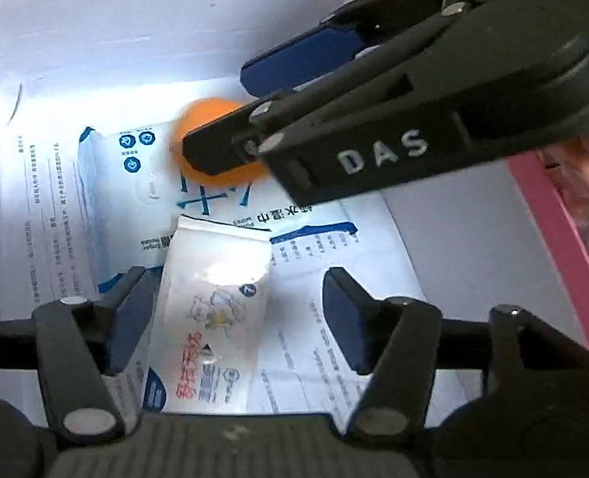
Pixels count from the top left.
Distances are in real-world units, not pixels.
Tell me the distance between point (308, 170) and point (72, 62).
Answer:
About 17.1 centimetres.
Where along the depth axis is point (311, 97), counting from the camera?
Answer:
About 12.1 centimetres.
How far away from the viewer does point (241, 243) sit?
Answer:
About 20.1 centimetres.
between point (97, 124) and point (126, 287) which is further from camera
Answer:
Point (97, 124).
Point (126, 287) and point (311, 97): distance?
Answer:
About 6.9 centimetres.
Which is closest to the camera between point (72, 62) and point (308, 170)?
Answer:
Point (308, 170).
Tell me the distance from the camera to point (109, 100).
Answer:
About 24.4 centimetres.
